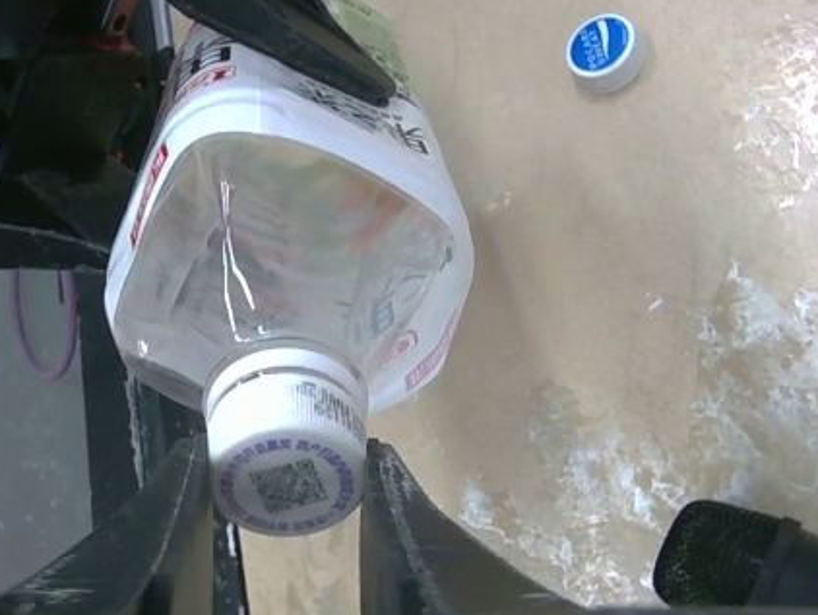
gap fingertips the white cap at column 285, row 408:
2 centimeters.
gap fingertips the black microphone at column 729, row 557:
17 centimeters.
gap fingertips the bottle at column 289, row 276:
4 centimeters.
